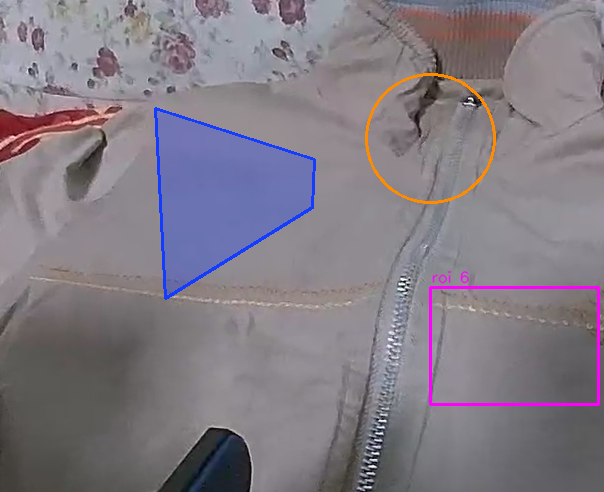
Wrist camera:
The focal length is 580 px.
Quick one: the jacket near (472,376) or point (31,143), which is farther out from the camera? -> point (31,143)
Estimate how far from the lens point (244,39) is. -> 38.2 cm
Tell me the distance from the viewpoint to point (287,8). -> 36.1 cm
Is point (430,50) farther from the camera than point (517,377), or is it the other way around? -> point (430,50)
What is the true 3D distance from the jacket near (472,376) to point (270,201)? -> 13.8 cm
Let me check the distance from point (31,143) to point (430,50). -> 34.9 cm
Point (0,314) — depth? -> 25.3 cm
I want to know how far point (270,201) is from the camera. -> 28.0 cm
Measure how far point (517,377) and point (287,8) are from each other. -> 28.5 cm
